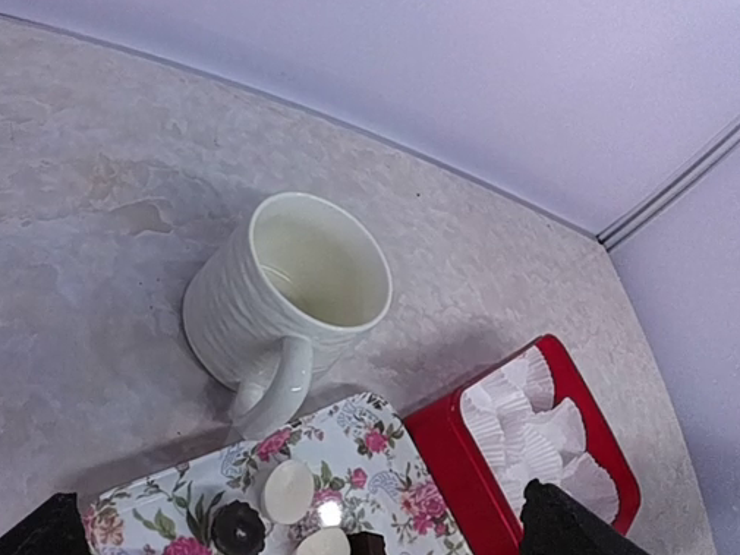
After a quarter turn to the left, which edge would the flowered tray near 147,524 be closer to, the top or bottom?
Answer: bottom
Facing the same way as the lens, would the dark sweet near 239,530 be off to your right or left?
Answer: left
